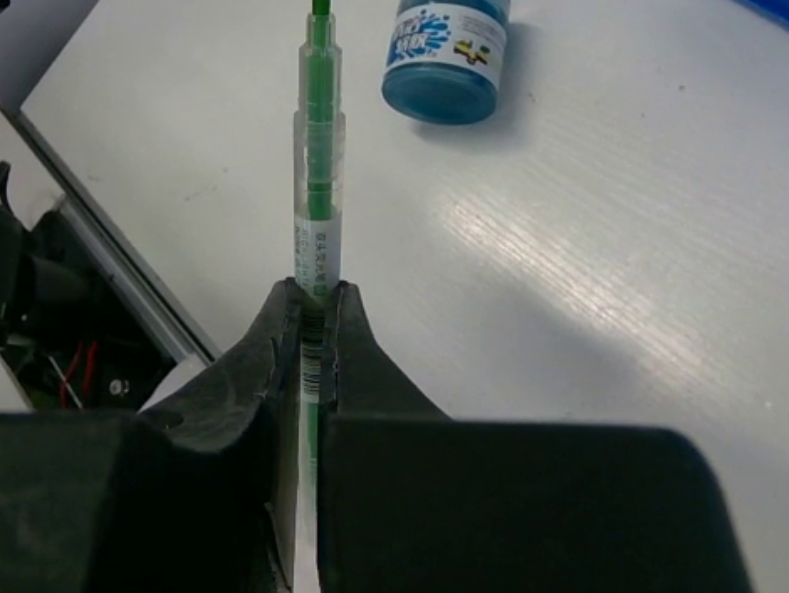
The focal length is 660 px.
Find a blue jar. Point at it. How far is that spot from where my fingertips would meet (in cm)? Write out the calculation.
Where the fingertips would meet: pixel (317, 300), depth ≈ 14.9 cm
Blue jar: pixel (447, 41), depth ≈ 34.2 cm
Forward = object depth − fingertip depth = 34.2 − 14.9 = 19.3 cm
Right of the fingertips ≈ 6.0 cm
Down from the fingertips ≈ -10.9 cm
Total distance = √(forward² + right² + down²) = √(19.3² + 6.0² + (-10.9)²) = 23.0 cm
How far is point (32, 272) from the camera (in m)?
0.429
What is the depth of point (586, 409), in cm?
30.9
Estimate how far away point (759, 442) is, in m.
0.273
